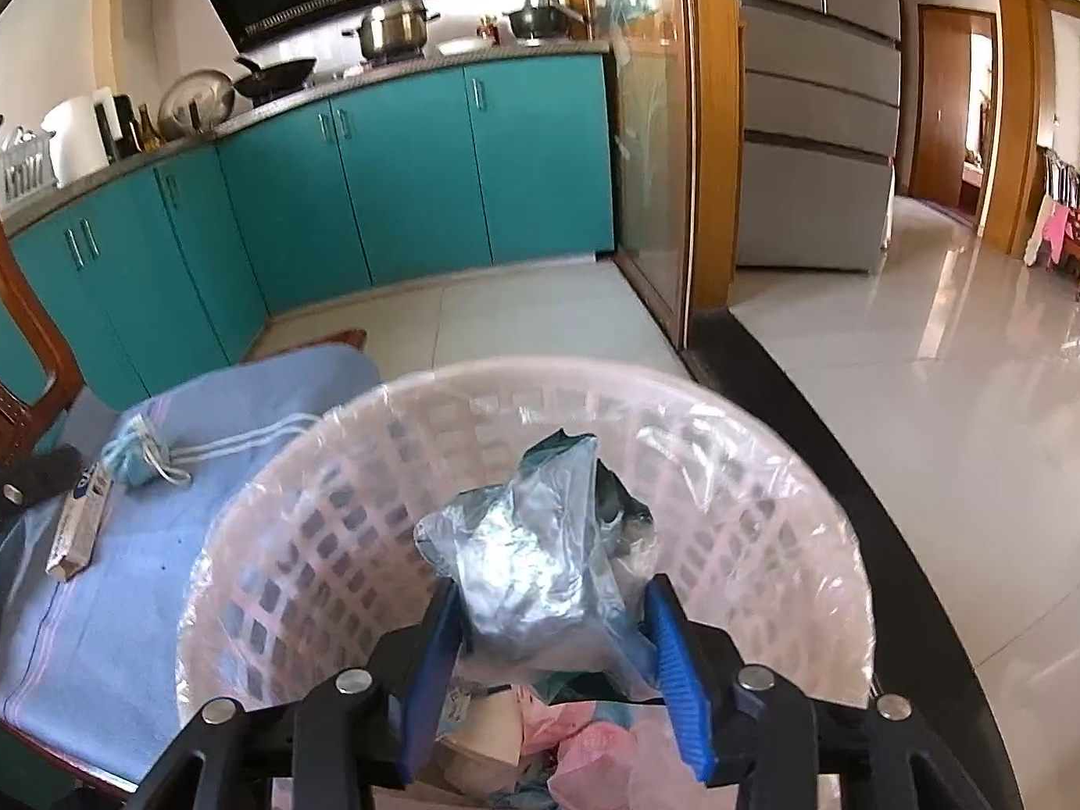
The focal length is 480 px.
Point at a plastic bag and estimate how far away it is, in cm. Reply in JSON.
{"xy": [535, 551], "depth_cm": 10.8}
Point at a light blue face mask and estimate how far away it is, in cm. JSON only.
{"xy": [144, 462], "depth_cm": 28.1}
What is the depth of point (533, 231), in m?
1.483
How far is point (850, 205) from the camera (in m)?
1.305
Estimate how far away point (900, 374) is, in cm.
107.2
